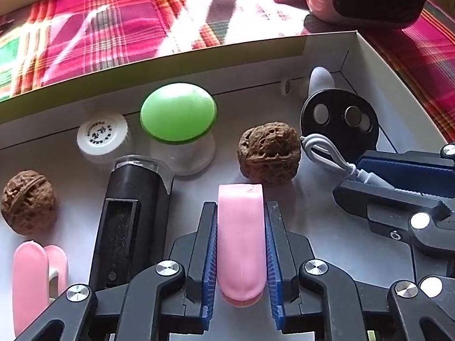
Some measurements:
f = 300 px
Prompt: Looking at the picture, what's the actual width of the walnut @ x=269, y=151?
Response: 2.8 cm

Prompt: distance camera the walnut @ x=269, y=151
Response: 12.2 cm

Prompt: Length of the straight line joining the white tray @ x=336, y=50 and the pink case @ x=241, y=241?
Response: 13.3 cm

Prompt: which is nearer, the pink case @ x=241, y=241 or the white tray @ x=336, y=50
Response: The pink case

